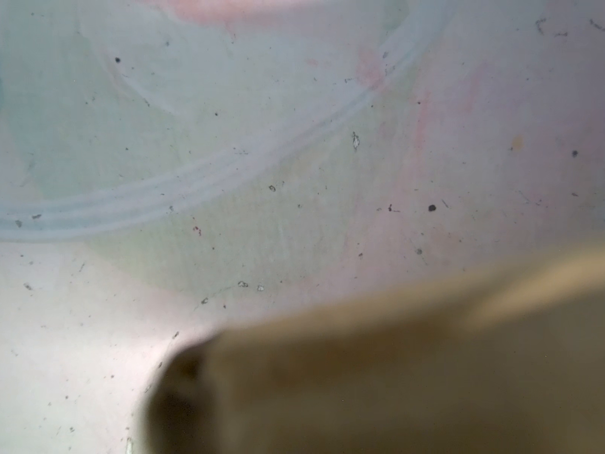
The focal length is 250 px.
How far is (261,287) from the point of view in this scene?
13.2 centimetres

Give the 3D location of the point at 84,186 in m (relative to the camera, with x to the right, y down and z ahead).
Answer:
(-0.107, -0.018, 0.133)

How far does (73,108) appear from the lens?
0.436ft

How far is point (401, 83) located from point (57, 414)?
240 millimetres

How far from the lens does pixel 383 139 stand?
13.2cm

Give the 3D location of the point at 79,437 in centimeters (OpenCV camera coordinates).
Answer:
(-11.9, 10.5, 13.4)

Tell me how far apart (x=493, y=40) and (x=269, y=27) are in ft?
0.369

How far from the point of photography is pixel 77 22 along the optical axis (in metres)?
0.133

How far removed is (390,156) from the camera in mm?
132

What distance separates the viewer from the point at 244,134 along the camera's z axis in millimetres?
132

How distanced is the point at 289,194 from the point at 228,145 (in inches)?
1.47

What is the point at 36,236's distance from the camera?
0.134 metres

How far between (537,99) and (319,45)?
115mm

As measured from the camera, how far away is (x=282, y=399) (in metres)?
0.126

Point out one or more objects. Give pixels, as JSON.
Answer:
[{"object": "box", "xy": [473, 373]}]
